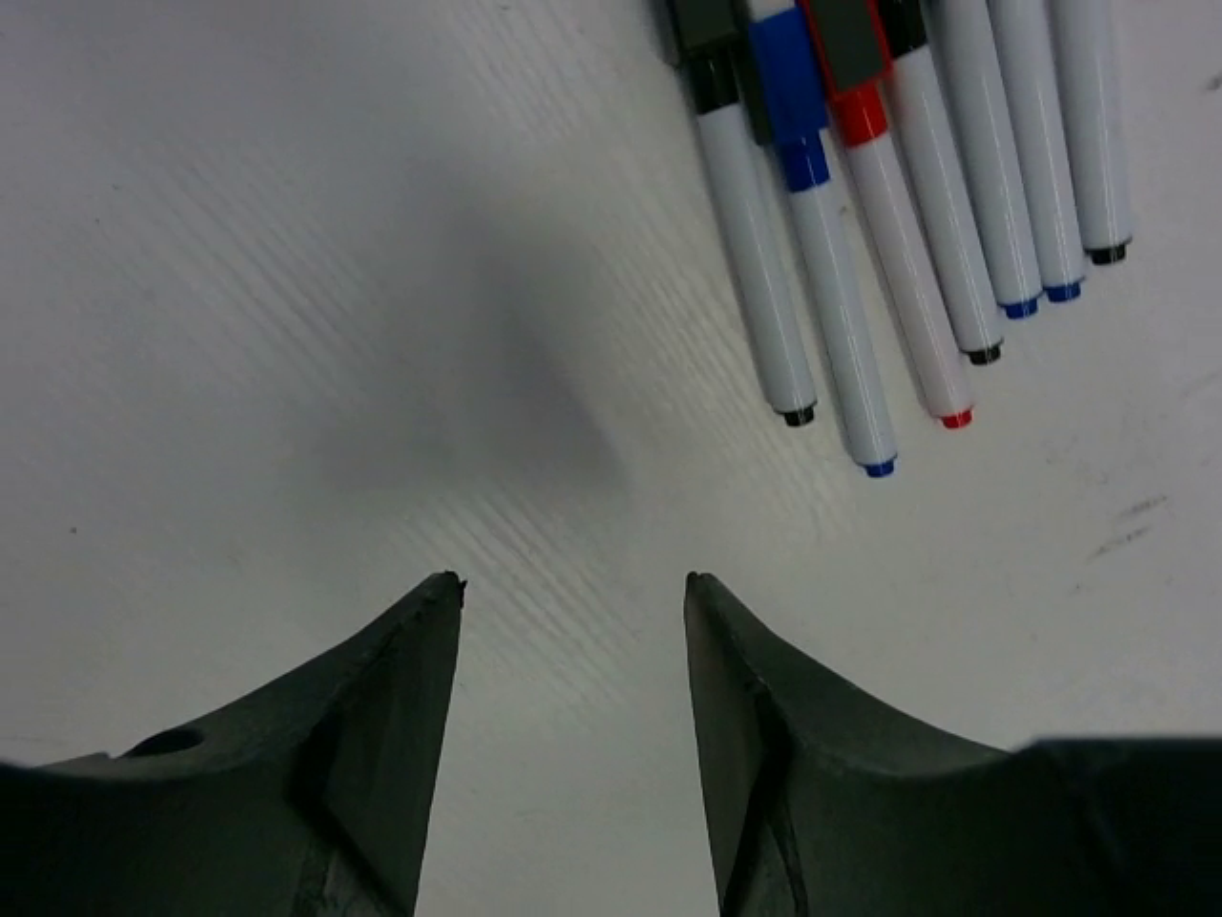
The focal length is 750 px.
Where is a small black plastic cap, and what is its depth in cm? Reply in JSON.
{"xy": [978, 358], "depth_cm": 17.6}
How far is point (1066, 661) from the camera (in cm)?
21.9
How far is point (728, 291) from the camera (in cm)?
16.9
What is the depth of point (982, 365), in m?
0.176
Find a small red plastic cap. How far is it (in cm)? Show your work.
Position in the image: (860, 109)
Endpoints: (852, 90), (869, 141)
Apparent size = √((869 - 852)² + (141 - 90)²) = 54 px
Real size ≈ 1.1 cm
Depth = focal length × real size / apparent size = 750 × 1.1 / 54 = 15.3 cm
